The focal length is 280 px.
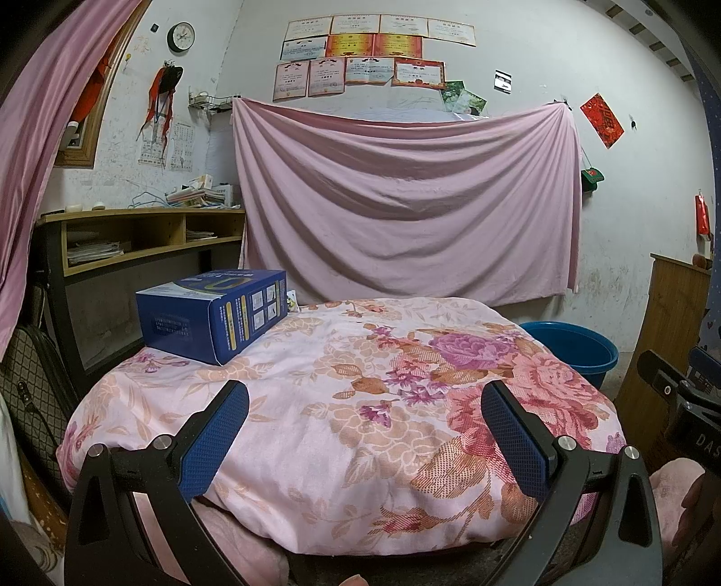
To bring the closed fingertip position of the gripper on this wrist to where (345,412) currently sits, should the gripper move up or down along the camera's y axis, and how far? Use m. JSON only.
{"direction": "down", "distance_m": 0.048}

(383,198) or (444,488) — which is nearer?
(444,488)

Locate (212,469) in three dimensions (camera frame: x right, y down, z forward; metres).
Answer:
(-0.049, 0.054, 0.069)

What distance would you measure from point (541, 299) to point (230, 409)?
1.607m

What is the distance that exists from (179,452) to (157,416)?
169 millimetres

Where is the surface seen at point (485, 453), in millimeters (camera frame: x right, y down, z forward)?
(83, 100, 154)

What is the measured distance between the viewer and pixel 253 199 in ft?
3.936

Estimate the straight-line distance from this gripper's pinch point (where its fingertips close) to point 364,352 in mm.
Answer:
187

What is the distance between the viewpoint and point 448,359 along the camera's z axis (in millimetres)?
289

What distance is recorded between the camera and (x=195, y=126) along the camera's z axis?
3.588ft

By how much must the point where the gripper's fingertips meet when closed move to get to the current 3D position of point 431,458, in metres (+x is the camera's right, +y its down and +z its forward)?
(0.045, 0.065, 0.024)

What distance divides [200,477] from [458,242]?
4.372ft

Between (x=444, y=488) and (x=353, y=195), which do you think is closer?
(x=444, y=488)

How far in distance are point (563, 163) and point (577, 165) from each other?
0.096 meters

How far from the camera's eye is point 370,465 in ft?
0.503

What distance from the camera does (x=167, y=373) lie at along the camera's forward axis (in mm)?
217

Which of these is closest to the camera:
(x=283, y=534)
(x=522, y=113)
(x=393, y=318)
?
(x=283, y=534)

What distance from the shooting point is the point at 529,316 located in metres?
1.339

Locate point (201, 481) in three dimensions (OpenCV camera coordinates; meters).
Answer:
(-0.049, 0.054, 0.061)

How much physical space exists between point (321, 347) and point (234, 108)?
145.3 centimetres

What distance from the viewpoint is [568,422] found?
0.544ft

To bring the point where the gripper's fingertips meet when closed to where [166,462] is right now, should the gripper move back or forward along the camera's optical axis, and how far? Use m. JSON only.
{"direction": "back", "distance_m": 0.078}

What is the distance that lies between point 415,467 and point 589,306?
1.771 m

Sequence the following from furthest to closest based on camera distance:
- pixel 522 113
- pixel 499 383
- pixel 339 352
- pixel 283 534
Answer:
1. pixel 522 113
2. pixel 339 352
3. pixel 283 534
4. pixel 499 383

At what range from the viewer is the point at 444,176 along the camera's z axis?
1179mm

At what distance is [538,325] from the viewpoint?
1.928 feet
